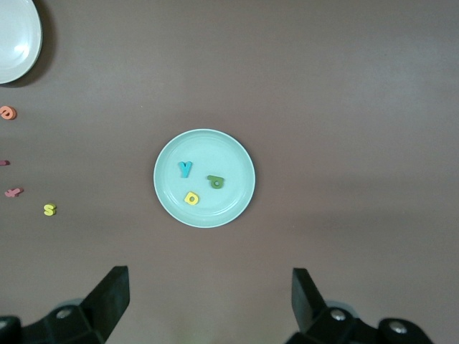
In the gripper's forward direction, the gap from the tips to the blue plate near column 204, row 193 measures 41 cm.
Seen from the wrist camera, the blue plate near column 204, row 193 is offset from the fingertips by 4 cm left.
